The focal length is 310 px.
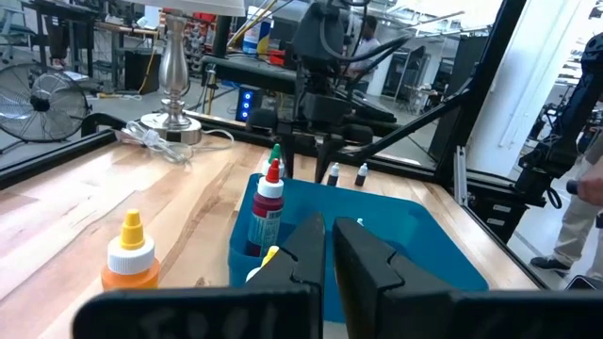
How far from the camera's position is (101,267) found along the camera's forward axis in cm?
31.6

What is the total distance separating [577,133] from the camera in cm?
69.4

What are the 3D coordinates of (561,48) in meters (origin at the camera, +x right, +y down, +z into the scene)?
(2.311, -1.118, 2.715)

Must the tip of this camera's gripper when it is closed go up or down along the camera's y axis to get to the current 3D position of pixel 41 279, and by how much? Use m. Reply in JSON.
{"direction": "down", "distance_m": 0.083}

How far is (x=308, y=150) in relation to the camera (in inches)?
30.41

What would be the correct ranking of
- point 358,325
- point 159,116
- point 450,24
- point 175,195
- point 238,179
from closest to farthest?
point 358,325 < point 175,195 < point 238,179 < point 159,116 < point 450,24

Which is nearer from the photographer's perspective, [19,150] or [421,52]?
[19,150]

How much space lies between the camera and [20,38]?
3235mm

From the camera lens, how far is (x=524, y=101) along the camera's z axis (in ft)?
9.752

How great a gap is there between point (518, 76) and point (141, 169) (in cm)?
359.6

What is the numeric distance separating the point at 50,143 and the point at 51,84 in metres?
0.518

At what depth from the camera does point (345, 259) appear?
84 millimetres

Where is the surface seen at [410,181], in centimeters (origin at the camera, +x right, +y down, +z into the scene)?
(25.9, 2.1, 74.5)

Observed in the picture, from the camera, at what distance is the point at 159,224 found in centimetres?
40.3

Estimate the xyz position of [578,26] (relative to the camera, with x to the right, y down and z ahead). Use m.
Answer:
(2.403, -1.281, 2.654)

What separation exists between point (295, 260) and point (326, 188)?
36.5 cm

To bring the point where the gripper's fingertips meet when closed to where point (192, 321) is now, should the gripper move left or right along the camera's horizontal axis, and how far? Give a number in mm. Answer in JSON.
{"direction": "left", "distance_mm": 23}

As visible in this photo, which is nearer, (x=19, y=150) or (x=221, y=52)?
(x=221, y=52)

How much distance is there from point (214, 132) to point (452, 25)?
4100mm

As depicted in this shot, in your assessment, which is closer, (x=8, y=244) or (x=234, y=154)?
(x=8, y=244)

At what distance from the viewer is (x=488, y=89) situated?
679 millimetres

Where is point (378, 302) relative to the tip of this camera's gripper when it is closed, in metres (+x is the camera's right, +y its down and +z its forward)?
(0.005, 0.008, -0.047)

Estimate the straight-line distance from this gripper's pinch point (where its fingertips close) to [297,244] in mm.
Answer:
35

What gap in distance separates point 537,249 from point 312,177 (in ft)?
7.228

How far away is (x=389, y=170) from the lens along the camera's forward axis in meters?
0.776

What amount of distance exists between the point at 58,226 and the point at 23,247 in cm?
4.2

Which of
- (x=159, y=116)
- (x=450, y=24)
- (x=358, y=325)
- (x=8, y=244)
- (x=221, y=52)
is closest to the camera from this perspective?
(x=358, y=325)
